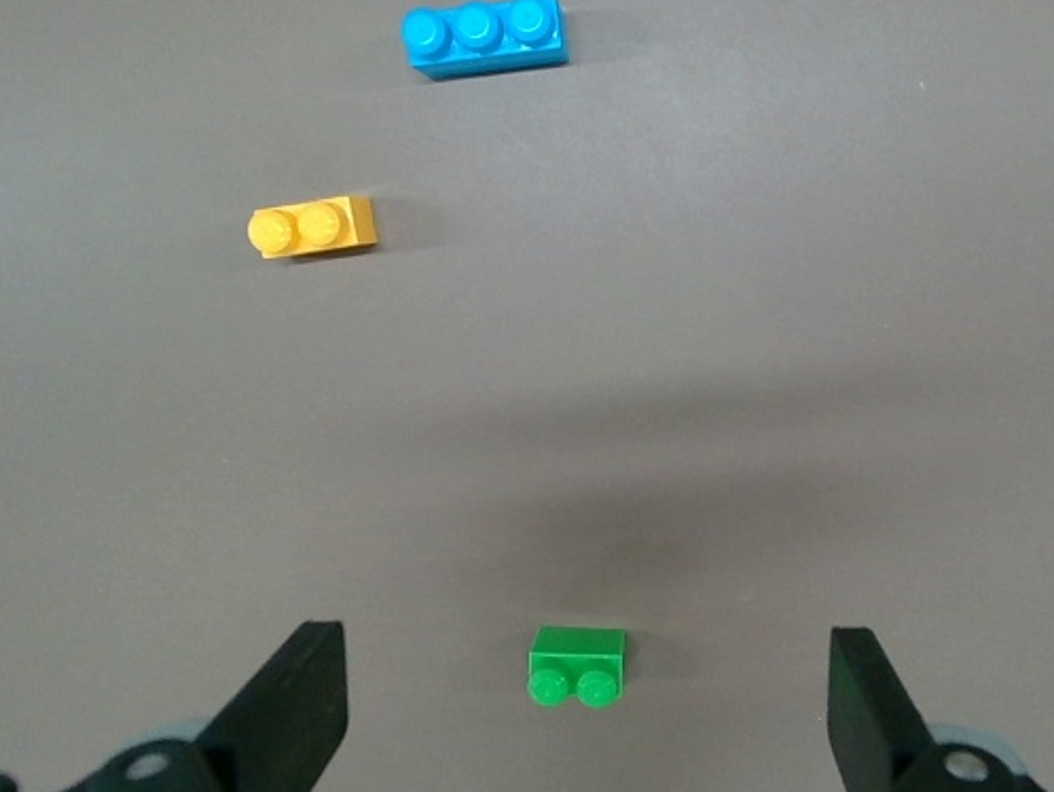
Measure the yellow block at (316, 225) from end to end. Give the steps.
True size ≈ 7.6 cm
Edge pixels: (248, 236), (374, 217)
Apparent size = √((374 - 248)² + (236 - 217)²) = 127 px
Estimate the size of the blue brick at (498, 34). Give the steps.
True size ≈ 9.2 cm
Edge pixels: (408, 46), (563, 26)
Apparent size = √((563 - 408)² + (46 - 26)²) = 156 px
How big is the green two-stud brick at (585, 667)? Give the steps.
True size ≈ 6.2 cm
Edge pixels: (529, 665), (622, 669)
Apparent size = √((622 - 529)² + (669 - 665)²) = 93 px
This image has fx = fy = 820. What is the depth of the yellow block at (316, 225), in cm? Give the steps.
Distance from the camera = focal length × true size / apparent size = 820 × 7.6 / 127 = 49.1 cm
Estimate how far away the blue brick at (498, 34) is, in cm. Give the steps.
Distance from the camera = focal length × true size / apparent size = 820 × 9.2 / 156 = 48.4 cm
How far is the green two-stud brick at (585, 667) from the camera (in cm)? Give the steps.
Distance from the camera = focal length × true size / apparent size = 820 × 6.2 / 93 = 54.7 cm
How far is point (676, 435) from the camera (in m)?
0.560
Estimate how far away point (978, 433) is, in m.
0.554
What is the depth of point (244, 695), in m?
0.119
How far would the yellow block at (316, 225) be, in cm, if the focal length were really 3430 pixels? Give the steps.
Distance from the camera = focal length × true size / apparent size = 3430 × 7.6 / 127 = 205.3 cm
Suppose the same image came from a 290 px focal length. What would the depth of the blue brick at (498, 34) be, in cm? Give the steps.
Distance from the camera = focal length × true size / apparent size = 290 × 9.2 / 156 = 17.1 cm
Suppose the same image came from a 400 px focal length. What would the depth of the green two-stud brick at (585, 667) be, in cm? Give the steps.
Distance from the camera = focal length × true size / apparent size = 400 × 6.2 / 93 = 26.7 cm
